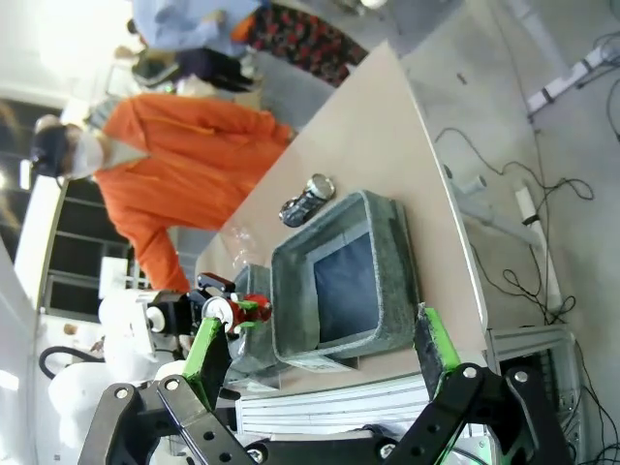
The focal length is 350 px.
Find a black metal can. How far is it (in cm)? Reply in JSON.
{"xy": [300, 208], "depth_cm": 71.6}
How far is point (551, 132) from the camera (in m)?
1.058
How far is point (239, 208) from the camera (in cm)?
112.8
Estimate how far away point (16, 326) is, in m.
3.336
